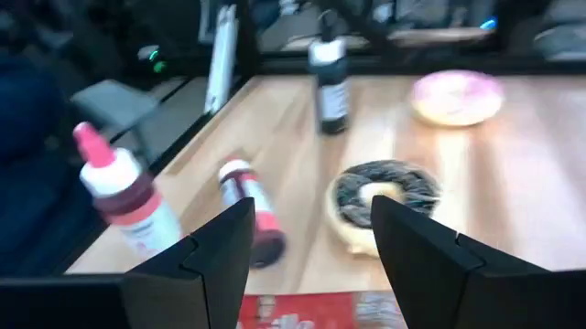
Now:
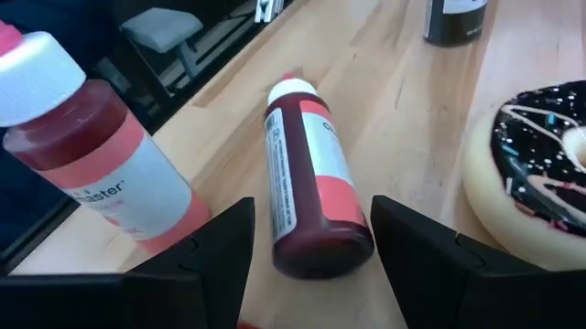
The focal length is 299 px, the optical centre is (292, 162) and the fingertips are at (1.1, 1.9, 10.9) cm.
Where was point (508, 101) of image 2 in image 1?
[345, 171]
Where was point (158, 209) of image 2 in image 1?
[165, 238]
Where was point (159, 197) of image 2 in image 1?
[167, 231]
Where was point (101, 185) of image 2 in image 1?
[141, 224]
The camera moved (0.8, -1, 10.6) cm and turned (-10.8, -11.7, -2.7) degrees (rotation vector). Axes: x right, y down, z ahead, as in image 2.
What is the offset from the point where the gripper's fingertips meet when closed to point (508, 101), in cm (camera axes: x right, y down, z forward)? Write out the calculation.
Match in image 1: (345, 171)
Lens distortion: small
With the camera's turn undone = (345, 171) rotated by (10.8, 11.7, 2.7) degrees = (413, 117)
Shift in x = 413 - 508 = -95 px
Pixels from centre = 413 - 292 = 121 px
Depth = (focal length * move right - pixels from centre * move ahead) / shift = (299 * 0.8 - 121 * 10.6) / (-95) = (239.2 - 1282.6) / (-95) = -1043.4 / (-95) = 11.0 cm
Right of the camera = (x - centre x) * depth / focal length = (508 - 292) * 11.0 / 299 = 7.9 cm
Down from the camera = (y - centre y) * depth / focal length = (101 - 162) * 11.0 / 299 = -2.2 cm
From the fingertips = (right, down, depth) - fingertips = (7.9, -2.2, 11.0) - (1.1, 1.9, 10.9) = (6.8, -4.1, 0.1) cm
Between the fingers? no
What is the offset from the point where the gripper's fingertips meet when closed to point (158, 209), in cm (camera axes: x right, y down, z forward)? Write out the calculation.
Match in image 1: (165, 238)
Lens distortion: small
With the camera's turn undone = (165, 238) rotated by (10.8, 11.7, 2.7) degrees = (233, 173)
Shift in x = 233 - 158 = 75 px
Pixels from centre = 233 - 292 = -59 px
Depth = (focal length * move right - pixels from centre * move ahead) / shift = (299 * 0.8 - (-59) * 10.6) / 75 = (239.2 - (-625.4)) / 75 = 864.6 / 75 = 11.5 cm
Right of the camera = (x - centre x) * depth / focal length = (158 - 292) * 11.5 / 299 = -5.2 cm
Down from the camera = (y - centre y) * depth / focal length = (209 - 162) * 11.5 / 299 = 1.8 cm
From the fingertips = (right, down, depth) - fingertips = (-5.2, 1.8, 11.5) - (1.1, 1.9, 10.9) = (-6.3, -0.1, 0.6) cm
Between the fingers? no
